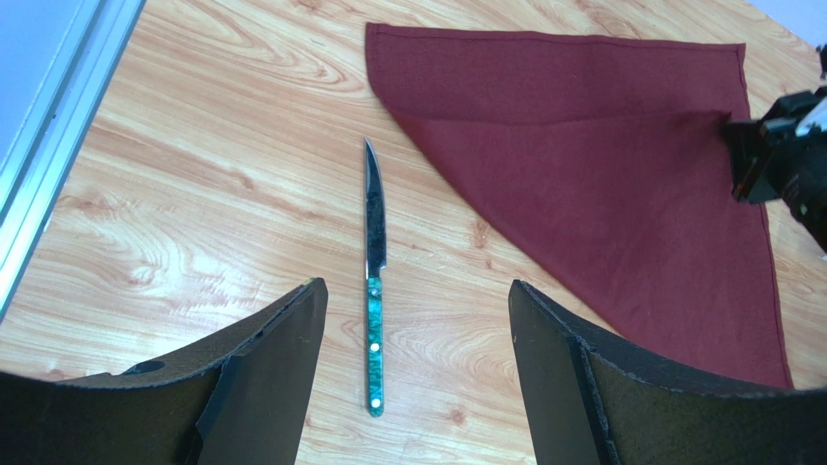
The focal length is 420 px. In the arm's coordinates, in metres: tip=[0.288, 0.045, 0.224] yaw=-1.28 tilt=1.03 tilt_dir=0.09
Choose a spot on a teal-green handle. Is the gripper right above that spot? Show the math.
Teal-green handle: at (375, 281)
Going straight down, the gripper lands at: (338, 287)
Gap right in the image ≈ 0.030 m
Gap up in the image ≈ 0.005 m
Image right, in the arm's axes = (cos(yaw), sin(yaw)) = (cos(-1.28), sin(-1.28)) = (0.287, -0.958)
Image up, in the arm's axes = (-sin(yaw), cos(yaw)) = (0.958, 0.287)
Move = gap right * image right + gap up * image up = 0.030 * (0.287, -0.958) + 0.005 * (0.958, 0.287) = (0.013, -0.027) m
Goal = tip + move = (0.288, 0.045) + (0.013, -0.027) = (0.301, 0.018) m
Length of the move = sqrt(0.013^2 + (-0.027)^2) = 0.030 m
Lined up (within 0.02 m)? 0.030 >= 0.02, so no
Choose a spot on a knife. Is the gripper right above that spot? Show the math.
Knife: at (375, 197)
Going straight down, the gripper lands at: (338, 287)
Gap right in the image ≈ 0.028 m
Gap up in the image ≈ 0.077 m
Image right, in the arm's axes = (cos(yaw), sin(yaw)) = (cos(-1.28), sin(-1.28)) = (0.287, -0.958)
Image up, in the arm's axes = (-sin(yaw), cos(yaw)) = (0.958, 0.287)
Move = gap right * image right + gap up * image up = 0.028 * (0.287, -0.958) + 0.077 * (0.958, 0.287) = (0.082, -0.005) m
Goal = tip + move = (0.288, 0.045) + (0.082, -0.005) = (0.370, 0.040) m
Length of the move = sqrt(0.082^2 + (-0.005)^2) = 0.082 m
Lined up (within 0.02 m)? 0.082 >= 0.02, so no
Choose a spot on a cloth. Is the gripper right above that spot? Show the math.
Cloth: at (561, 123)
Going straight down, the gripper lands at: (338, 287)
Gap right in the image ≈ 0.222 m
Gap up in the image ≈ 0.172 m
Image right, in the arm's axes = (cos(yaw), sin(yaw)) = (cos(-1.28), sin(-1.28)) = (0.287, -0.958)
Image up, in the arm's axes = (-sin(yaw), cos(yaw)) = (0.958, 0.287)
Move = gap right * image right + gap up * image up = 0.222 * (0.287, -0.958) + 0.172 * (0.958, 0.287) = (0.228, -0.163) m
Goal = tip + move = (0.288, 0.045) + (0.228, -0.163) = (0.516, -0.118) m
Length of the move = sqrt(0.228^2 + (-0.163)^2) = 0.280 m
Lined up (within 0.02 m)? 0.280 >= 0.02, so no
